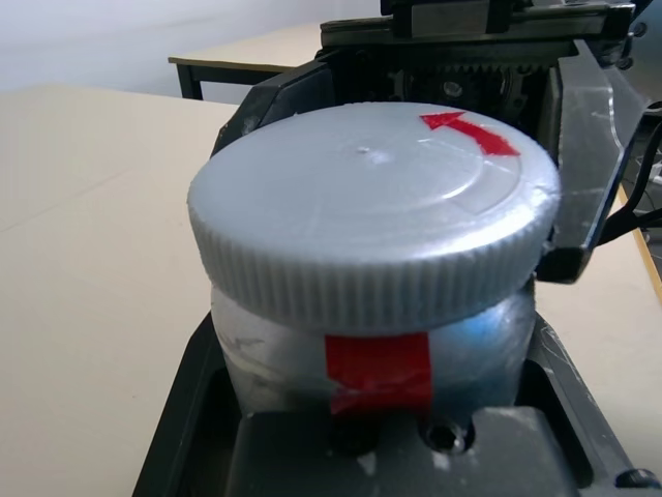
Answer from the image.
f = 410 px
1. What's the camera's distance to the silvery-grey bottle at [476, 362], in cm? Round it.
6cm.
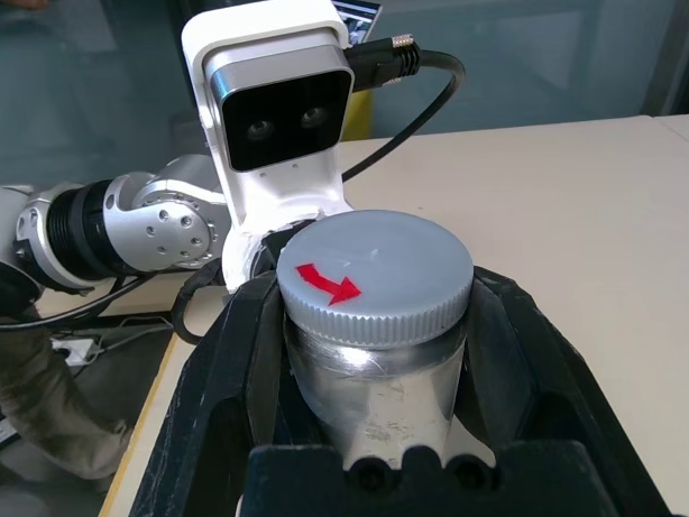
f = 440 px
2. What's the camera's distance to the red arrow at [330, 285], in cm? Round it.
11cm.
